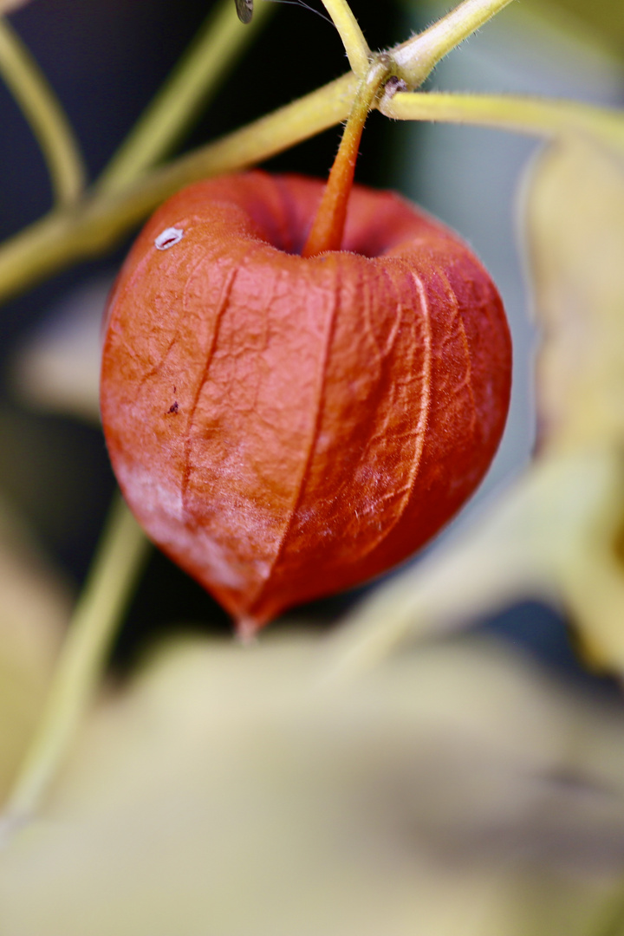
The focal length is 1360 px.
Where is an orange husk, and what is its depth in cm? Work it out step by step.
Location: (299, 389)
Edge pixels: (239, 629), (355, 187)
Span in pixels = sqrt((355 - 239)^2 + (629 - 187)^2) = 457 px
Physical span ≈ 4.9 cm
Distance = focal length * physical span / span in pixels = 1360 * 4.9 / 457 = 14.6 cm
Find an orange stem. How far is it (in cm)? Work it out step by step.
Location: (344, 167)
Edge pixels: (315, 256), (380, 55)
Span in pixels = sqrt((380 - 315)^2 + (256 - 55)^2) = 211 px
Physical span ≈ 2.2 cm
Distance = focal length * physical span / span in pixels = 1360 * 2.2 / 211 = 14.2 cm
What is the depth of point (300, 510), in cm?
14.5
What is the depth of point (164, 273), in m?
0.141
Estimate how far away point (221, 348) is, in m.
0.139
